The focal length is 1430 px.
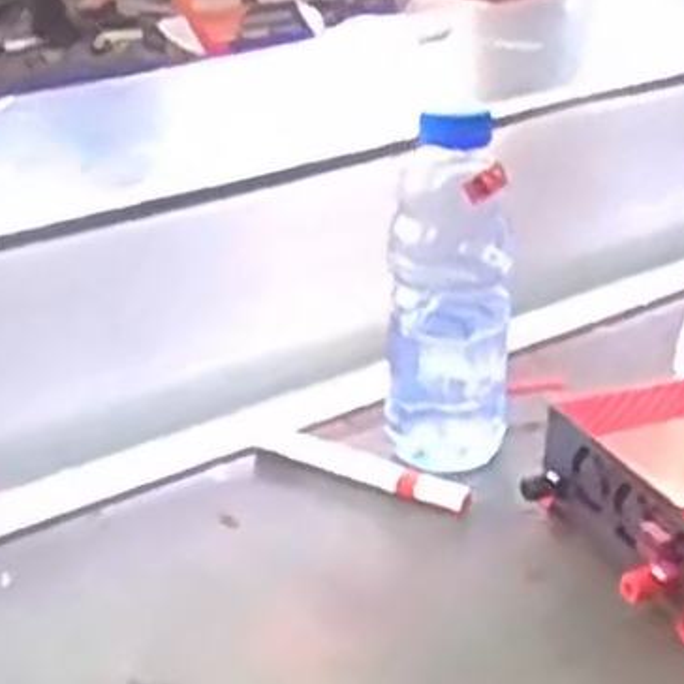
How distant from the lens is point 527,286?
62.38 inches

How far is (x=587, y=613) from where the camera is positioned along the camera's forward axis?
0.677 m

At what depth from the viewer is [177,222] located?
4.000 ft

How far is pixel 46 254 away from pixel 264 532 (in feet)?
1.751

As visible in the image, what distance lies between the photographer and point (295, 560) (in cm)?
73.5

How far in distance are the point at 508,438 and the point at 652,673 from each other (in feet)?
0.834

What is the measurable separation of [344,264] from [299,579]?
0.456 m

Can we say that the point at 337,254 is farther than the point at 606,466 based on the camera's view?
Yes

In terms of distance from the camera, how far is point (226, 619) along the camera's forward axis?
2.258 ft

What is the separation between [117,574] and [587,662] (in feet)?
0.796

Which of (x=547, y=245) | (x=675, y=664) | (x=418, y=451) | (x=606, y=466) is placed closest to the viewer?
(x=675, y=664)

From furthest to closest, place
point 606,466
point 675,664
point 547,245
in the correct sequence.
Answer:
point 547,245 > point 606,466 > point 675,664

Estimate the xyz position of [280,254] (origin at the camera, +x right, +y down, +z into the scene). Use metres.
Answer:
(-0.050, -0.071, 1.189)

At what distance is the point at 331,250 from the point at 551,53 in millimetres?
1168

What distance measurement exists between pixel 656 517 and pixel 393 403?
0.210 meters

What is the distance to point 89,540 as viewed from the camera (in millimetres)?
752

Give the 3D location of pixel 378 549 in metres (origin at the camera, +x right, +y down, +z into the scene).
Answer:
(0.019, 0.108, 0.734)

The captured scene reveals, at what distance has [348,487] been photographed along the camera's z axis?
80.4 cm

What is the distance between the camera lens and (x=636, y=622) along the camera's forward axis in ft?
2.206

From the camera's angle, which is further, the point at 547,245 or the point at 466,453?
the point at 547,245

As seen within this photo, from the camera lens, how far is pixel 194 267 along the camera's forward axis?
121.0 centimetres

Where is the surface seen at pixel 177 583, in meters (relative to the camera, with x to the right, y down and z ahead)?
(-0.083, 0.122, 0.719)

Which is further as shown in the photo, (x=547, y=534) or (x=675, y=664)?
(x=547, y=534)
